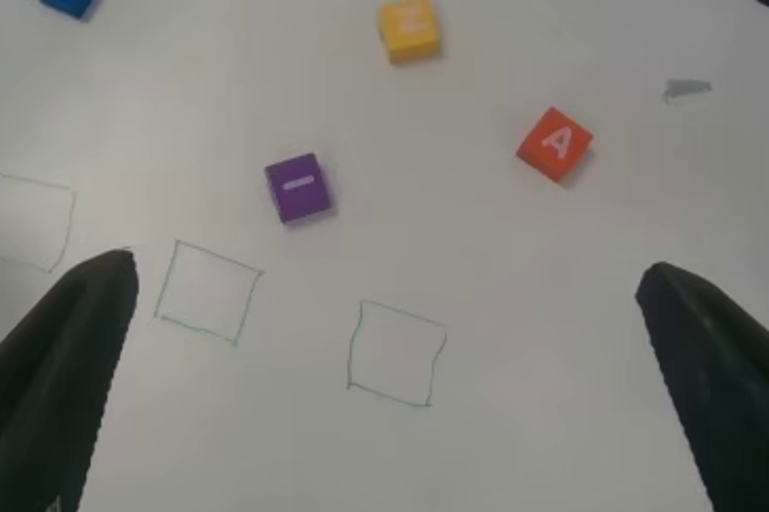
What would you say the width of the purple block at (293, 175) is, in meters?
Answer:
Looks like 0.028 m.
